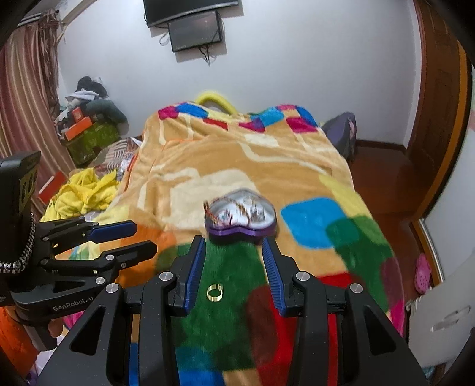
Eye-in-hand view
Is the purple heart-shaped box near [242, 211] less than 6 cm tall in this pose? Yes
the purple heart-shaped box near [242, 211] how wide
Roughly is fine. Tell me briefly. Roughly 10 cm.
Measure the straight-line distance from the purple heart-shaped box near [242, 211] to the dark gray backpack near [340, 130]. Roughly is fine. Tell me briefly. 132 cm
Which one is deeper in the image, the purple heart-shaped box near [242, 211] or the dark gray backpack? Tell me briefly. The dark gray backpack, by depth.
